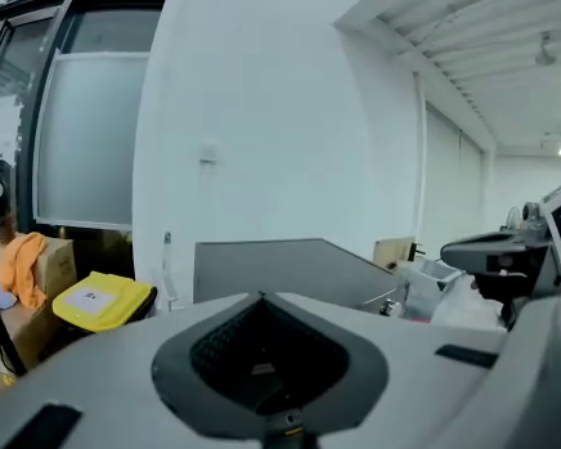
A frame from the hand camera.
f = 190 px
Question: Which one's further back, the surface at (427, 188) or the surface at (327, 198)?
Answer: That's the surface at (427, 188).

Question: Which one's further back, the surface at (205, 248) or the surface at (260, 138)?
Answer: That's the surface at (260, 138).

Question: Please report the distance between the lens and the surface at (273, 80). Measure in metres.
Answer: Its depth is about 0.935 metres.

Question: Can you tell how far the surface at (214, 99) is from the camera in metres?
Answer: Approximately 0.837 metres.

Question: Does the surface at (93, 111) fall at a range of less than 0.41 metres from the camera?
Answer: No

Question: how far between the surface at (427, 188) and the surface at (214, 99)
Measure in metres.
Answer: Straight line: 2.438 metres.

